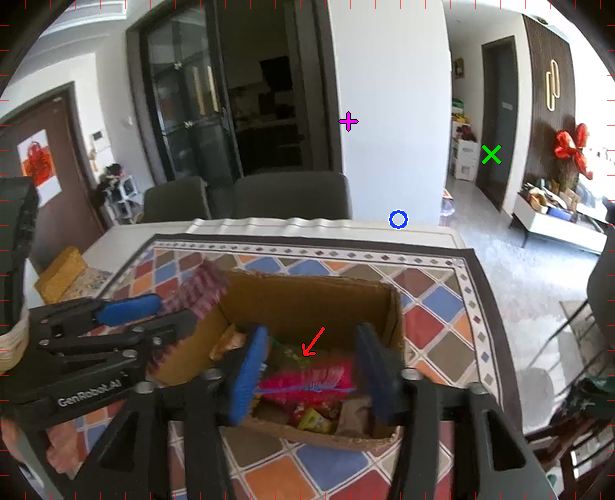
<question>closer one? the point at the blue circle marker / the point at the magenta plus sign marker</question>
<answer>point at the magenta plus sign marker</answer>
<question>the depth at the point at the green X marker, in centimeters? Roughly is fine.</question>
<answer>221</answer>
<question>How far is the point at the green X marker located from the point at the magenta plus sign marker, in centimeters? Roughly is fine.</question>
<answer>259</answer>
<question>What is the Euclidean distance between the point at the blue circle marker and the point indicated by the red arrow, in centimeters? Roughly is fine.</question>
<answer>124</answer>
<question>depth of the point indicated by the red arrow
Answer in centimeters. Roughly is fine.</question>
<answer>32</answer>
